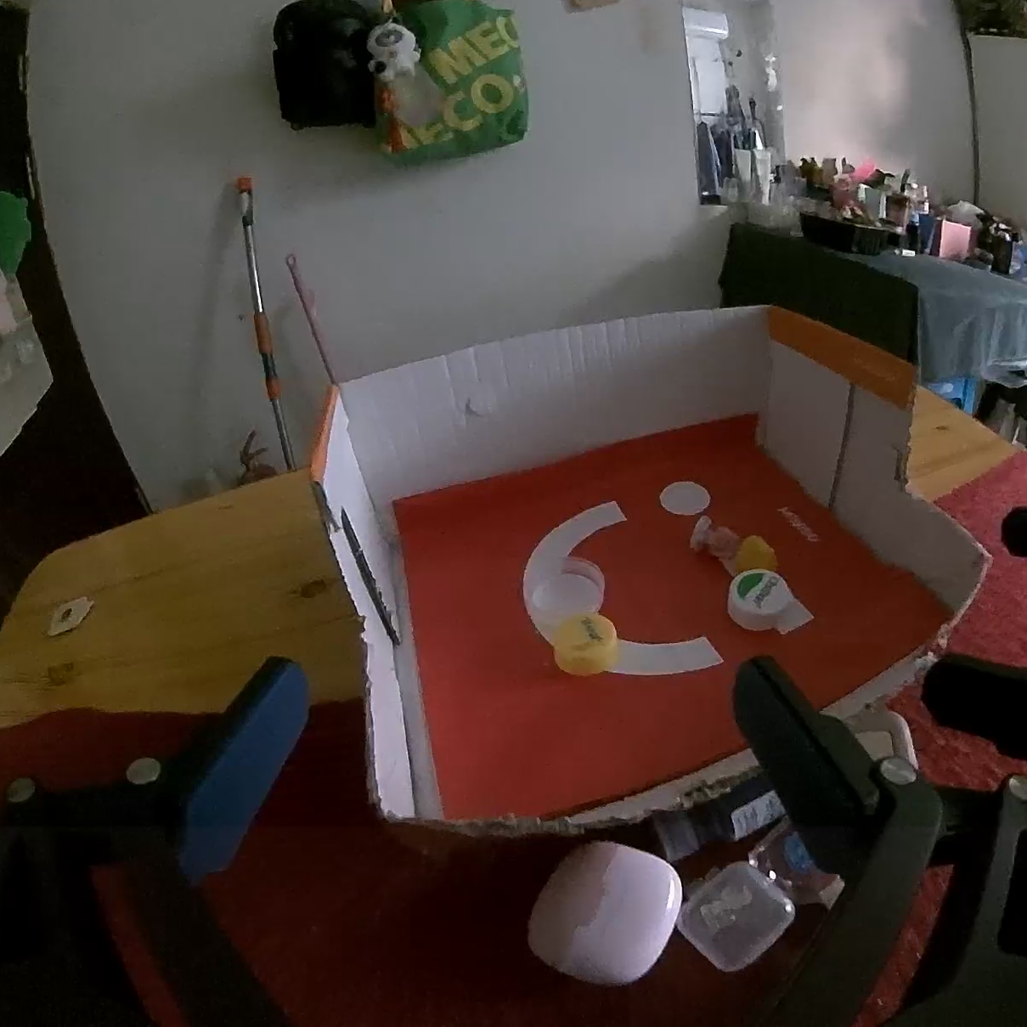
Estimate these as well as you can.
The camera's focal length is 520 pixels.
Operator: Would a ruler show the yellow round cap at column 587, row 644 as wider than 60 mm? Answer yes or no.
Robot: no
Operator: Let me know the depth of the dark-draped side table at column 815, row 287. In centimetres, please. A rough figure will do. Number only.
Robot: 92
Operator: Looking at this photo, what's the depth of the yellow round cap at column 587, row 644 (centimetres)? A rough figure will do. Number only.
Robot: 23
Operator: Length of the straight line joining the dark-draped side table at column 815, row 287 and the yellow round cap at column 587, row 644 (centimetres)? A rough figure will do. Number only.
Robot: 107
